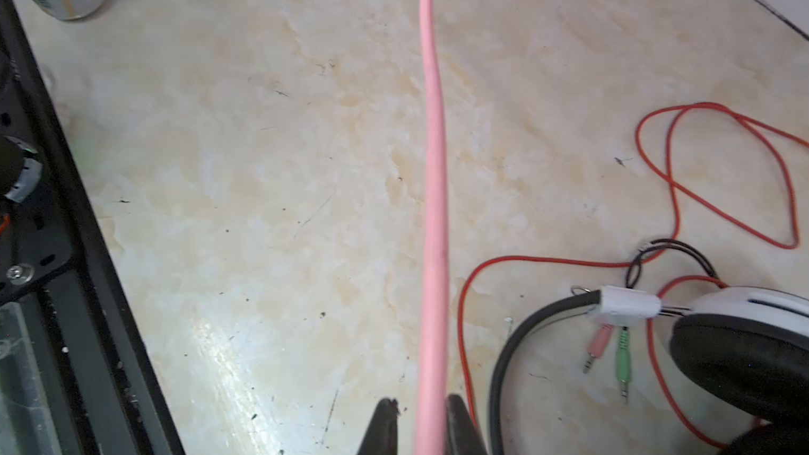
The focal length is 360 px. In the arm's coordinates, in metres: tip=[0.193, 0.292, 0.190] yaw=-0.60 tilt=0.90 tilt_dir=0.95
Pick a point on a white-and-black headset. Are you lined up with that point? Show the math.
White-and-black headset: at (785, 368)
Spot straight below the gripper: (409, 399)
Gap right in the picture ≈ 0.198 m
Gap up in the picture ≈ 0.013 m
Picture right, in the arm's axes = (cos(yaw), sin(yaw)) = (cos(-0.60), sin(-0.60)) = (0.825, -0.565)
Picture up, in the arm's axes = (-sin(yaw), cos(yaw)) = (0.565, 0.825)
Move = gap right * picture right + gap up * picture up = 0.198 * (0.825, -0.565) + 0.013 * (0.565, 0.825) = (0.171, -0.101) m
Goal = tip + move = (0.193, 0.292) + (0.171, -0.101) = (0.364, 0.191) m
Distance to move = sqrt(0.171^2 + (-0.101)^2) = 0.199 m
Lined up (within 0.02 m)? 0.199 >= 0.02, so no
